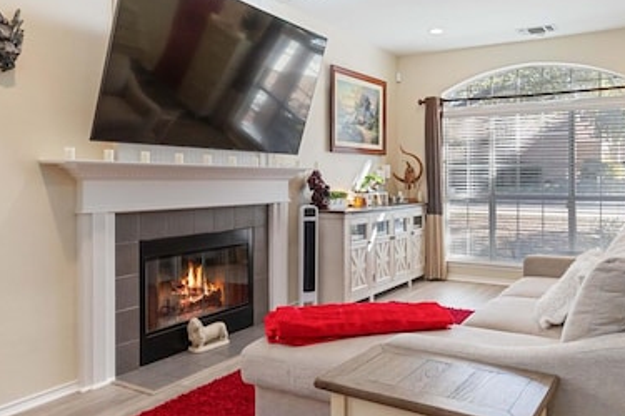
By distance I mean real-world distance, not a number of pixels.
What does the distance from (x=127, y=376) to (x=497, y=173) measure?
4.08 m

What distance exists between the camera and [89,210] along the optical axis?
3041 mm

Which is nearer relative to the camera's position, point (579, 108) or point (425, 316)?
point (425, 316)

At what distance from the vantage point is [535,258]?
12.2 feet

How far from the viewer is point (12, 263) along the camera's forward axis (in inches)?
112

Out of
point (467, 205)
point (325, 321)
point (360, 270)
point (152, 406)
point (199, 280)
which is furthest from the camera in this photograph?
point (467, 205)

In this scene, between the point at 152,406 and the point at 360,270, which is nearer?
the point at 152,406

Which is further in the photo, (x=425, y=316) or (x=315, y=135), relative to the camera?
(x=315, y=135)

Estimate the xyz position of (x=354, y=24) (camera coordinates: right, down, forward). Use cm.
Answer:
(42, -177, 488)

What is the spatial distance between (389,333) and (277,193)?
2.22 meters

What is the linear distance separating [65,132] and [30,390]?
1368 millimetres

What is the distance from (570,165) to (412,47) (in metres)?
2.17

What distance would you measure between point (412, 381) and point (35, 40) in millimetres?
2639

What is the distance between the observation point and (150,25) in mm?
2961

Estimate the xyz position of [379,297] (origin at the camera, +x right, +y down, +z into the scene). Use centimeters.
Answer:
(69, 89, 507)

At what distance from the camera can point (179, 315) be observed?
3715 millimetres

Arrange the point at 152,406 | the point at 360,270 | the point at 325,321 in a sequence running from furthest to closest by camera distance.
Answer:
the point at 360,270 → the point at 152,406 → the point at 325,321

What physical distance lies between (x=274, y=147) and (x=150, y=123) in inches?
45.1

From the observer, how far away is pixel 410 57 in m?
5.93

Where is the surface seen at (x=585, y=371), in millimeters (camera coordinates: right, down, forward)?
(781, 471, 1365)

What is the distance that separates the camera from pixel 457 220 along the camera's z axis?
19.0 feet

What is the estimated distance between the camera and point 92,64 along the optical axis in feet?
10.4

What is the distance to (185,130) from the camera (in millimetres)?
3426
